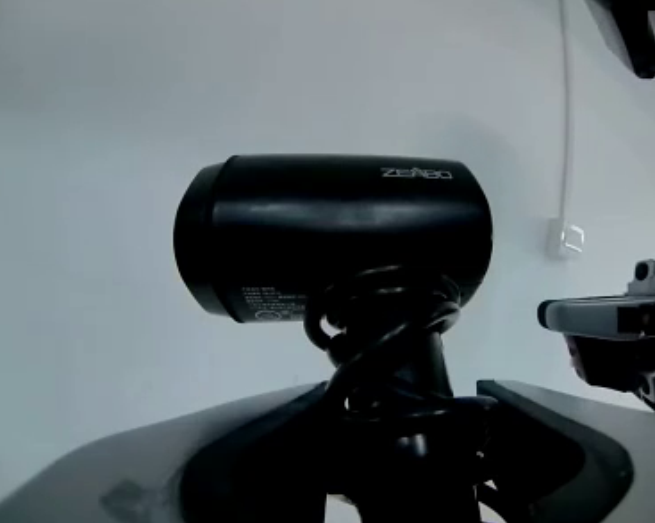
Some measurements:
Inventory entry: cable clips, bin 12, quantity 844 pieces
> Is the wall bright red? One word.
No
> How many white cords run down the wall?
Just one
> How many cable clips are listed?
844 pieces
> Distance from camera: which is greater, point (227, 166) or point (425, 450)?
point (227, 166)
> What is the depth value of the spot seen at (334, 236) (cm)? Number only.
9.7
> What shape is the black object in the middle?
Its main body is a cylinder lying on its side.
